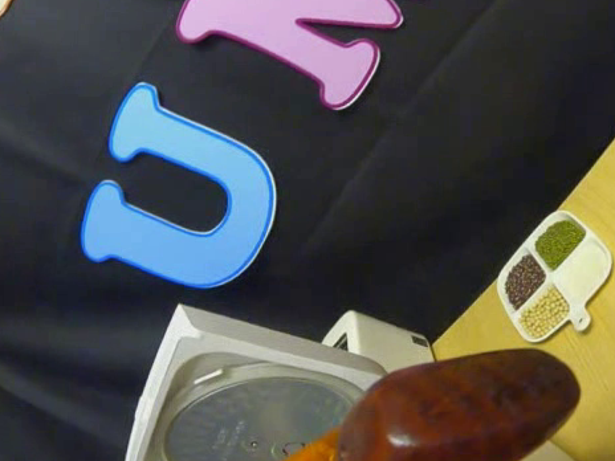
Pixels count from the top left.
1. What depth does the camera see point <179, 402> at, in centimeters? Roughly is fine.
32
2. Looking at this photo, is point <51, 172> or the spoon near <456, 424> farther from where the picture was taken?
point <51, 172>
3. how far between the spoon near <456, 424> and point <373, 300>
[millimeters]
658
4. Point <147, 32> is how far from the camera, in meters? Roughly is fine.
0.53
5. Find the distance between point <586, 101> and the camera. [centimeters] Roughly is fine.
53
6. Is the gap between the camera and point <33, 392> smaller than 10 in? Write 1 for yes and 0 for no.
0
